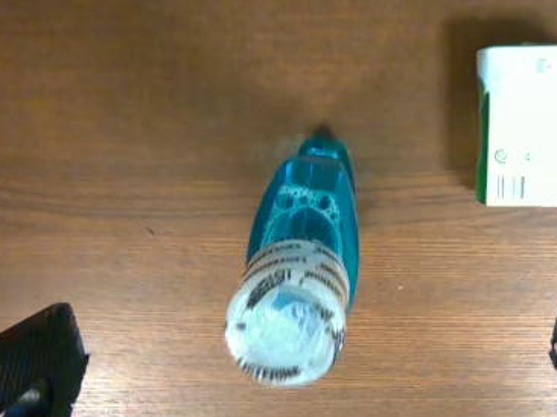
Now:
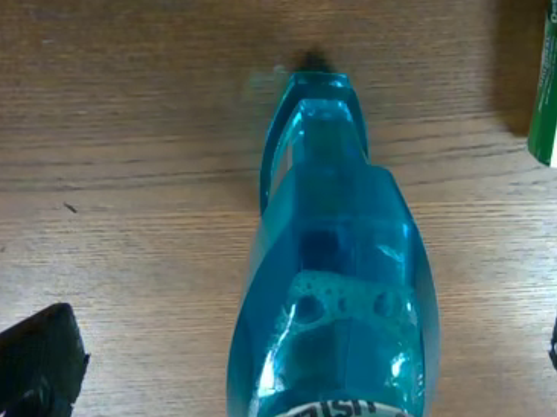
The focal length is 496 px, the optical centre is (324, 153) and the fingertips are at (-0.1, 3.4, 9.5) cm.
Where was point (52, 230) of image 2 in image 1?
[136, 248]
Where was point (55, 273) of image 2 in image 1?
[132, 282]
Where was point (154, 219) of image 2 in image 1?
[207, 243]
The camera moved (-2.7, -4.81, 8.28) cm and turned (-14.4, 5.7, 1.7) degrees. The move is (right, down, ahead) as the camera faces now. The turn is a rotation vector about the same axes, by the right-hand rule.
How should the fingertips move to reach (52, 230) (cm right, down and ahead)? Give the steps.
Match in image 1: (136, 248)
Lens distortion: small
Without the rotation = (136, 248) rotated by (14.4, -5.7, -1.7) degrees = (82, 130)
Parallax in y = 130 - 230 = -100 px
Pixels from centre = 130 - 153 = -23 px
Depth = (focal length * move down - pixels from centre * move ahead) / parallax = (496 * (-4.81) - (-23) * 8.28) / (-100) = (-2385.76 - (-190.44)) / (-100) = -2195.32 / (-100) = 22.0 cm
Right of the camera: about -12.2 cm
Down from the camera: about 3.5 cm
Offset = (right, down, depth) - fingertips = (-12.2, 3.5, 22.0) - (-0.1, 3.4, 9.5) = (-12.1, 0.1, 12.5) cm
Between the fingers? no
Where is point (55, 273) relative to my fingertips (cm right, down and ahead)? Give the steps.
Match in image 1: (132, 282)
Lens distortion: small
Without the rotation = (132, 282) rotated by (14.4, -5.7, -1.7) degrees = (83, 164)
Parallax in y = 164 - 273 = -109 px
Pixels from centre = 164 - 153 = 11 px
Depth = (focal length * move down - pixels from centre * move ahead) / parallax = (496 * (-4.81) - 11 * 8.28) / (-109) = (-2385.76 - 91.08) / (-109) = -2476.84 / (-109) = 22.7 cm
Right of the camera: about -12.4 cm
Down from the camera: about 5.6 cm
Offset = (right, down, depth) - fingertips = (-12.4, 5.6, 22.7) - (-0.1, 3.4, 9.5) = (-12.3, 2.2, 13.2) cm
Between the fingers? no
